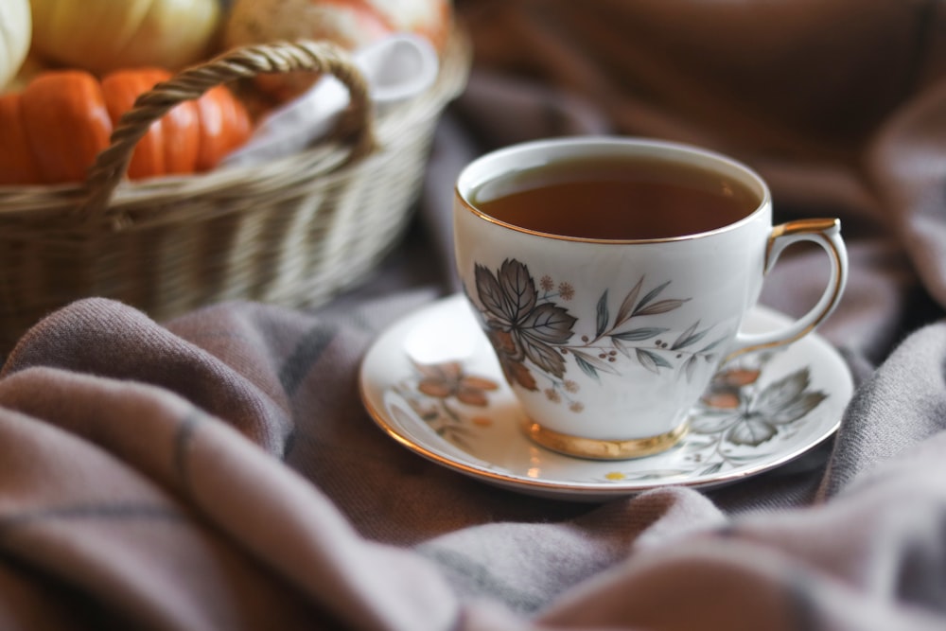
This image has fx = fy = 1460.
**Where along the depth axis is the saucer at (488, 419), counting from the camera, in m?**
0.451 metres

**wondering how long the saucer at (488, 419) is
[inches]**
5.7 inches

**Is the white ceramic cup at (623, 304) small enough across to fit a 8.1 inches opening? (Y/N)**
Y

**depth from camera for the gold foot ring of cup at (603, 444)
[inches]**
16.9 inches

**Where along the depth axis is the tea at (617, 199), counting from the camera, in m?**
0.448 metres

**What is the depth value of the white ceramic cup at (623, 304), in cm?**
39.6 centimetres

